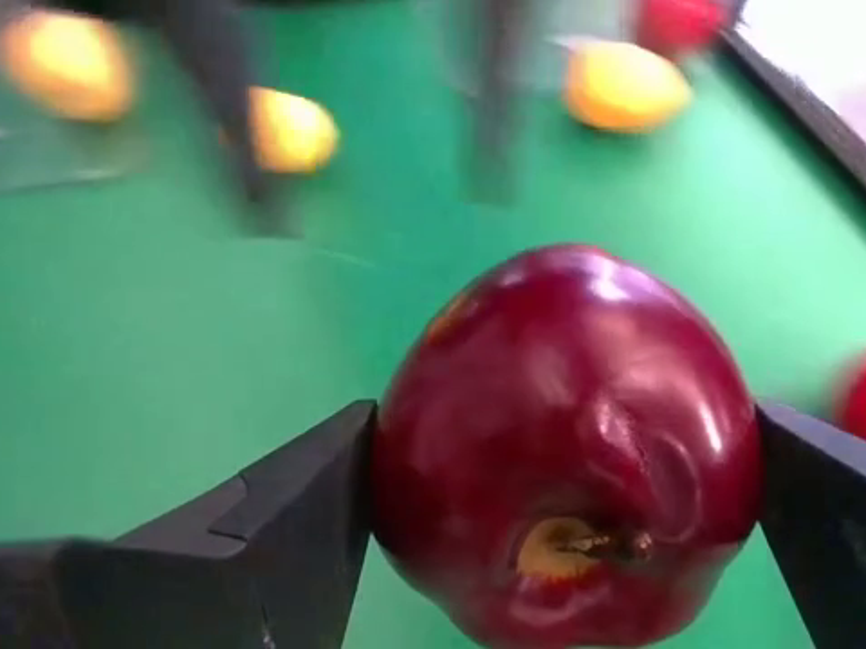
The scene depth at the dark red apple at (565,442) is 8.1 cm.
Relative to the jaws, the side-to-side position of the dark red apple at (565,442) is 0.4 cm left.
